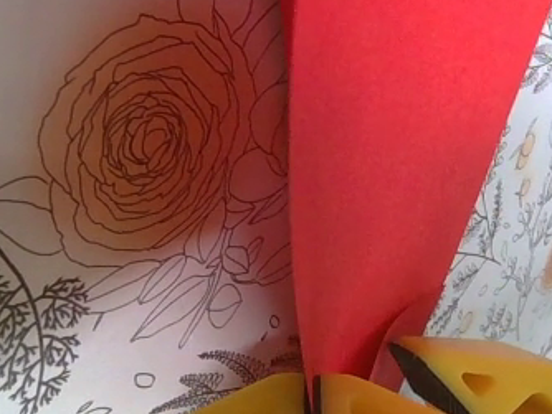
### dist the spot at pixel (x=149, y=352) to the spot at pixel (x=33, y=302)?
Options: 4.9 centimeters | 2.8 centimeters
2.8 centimeters

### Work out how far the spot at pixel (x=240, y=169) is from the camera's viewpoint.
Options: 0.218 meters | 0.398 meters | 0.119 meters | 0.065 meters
0.119 meters

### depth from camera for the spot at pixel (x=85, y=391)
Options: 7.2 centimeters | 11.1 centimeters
11.1 centimeters

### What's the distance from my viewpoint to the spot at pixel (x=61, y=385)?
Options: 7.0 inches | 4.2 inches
4.2 inches

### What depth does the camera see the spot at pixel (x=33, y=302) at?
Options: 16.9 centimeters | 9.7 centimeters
9.7 centimeters

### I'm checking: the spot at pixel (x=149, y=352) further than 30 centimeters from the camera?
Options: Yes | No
No

